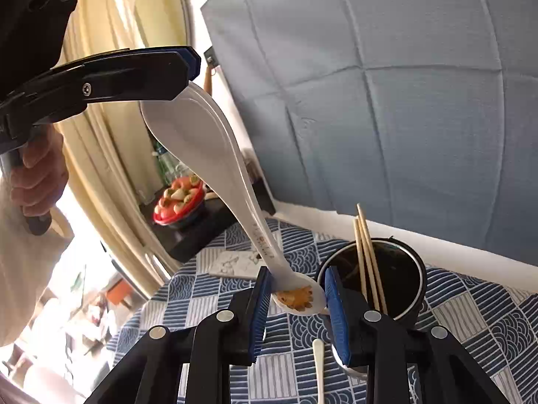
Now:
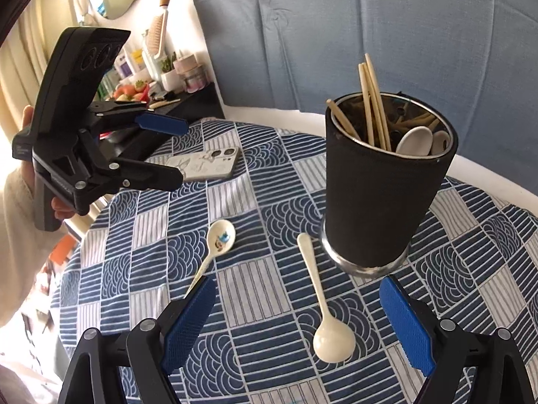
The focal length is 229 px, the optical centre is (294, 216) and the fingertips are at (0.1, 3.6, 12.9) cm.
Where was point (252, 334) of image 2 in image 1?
out of view
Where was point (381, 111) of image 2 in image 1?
[373, 260]
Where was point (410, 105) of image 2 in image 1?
[398, 252]
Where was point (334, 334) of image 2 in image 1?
out of view
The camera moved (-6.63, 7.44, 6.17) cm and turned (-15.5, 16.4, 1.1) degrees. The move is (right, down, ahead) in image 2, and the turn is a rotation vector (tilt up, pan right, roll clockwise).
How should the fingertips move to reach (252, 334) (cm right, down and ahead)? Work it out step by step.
Same point in image 1: out of view, so can't triangulate
Depth ≈ 21.7 cm
Right of the camera ≈ -4.4 cm
Down from the camera ≈ 12.5 cm
From the fingertips = (right, down, depth) − fingertips = (-4.4, 12.5, 21.7) − (0.1, 3.6, 12.9) = (-4.5, 8.9, 8.8) cm
Would the fingertips close on that exact spot? no
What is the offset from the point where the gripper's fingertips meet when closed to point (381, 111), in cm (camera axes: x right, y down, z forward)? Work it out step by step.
Same point in image 1: (373, 260)
Lens distortion: too large to triangulate
Depth ≈ 18.1 cm
Right of the camera ≈ 7.9 cm
Down from the camera ≈ -9.5 cm
From the fingertips = (right, down, depth) − fingertips = (7.9, -9.5, 18.1) − (0.1, 3.6, 12.9) = (7.8, -13.1, 5.2) cm
Would the fingertips close on that exact spot? no
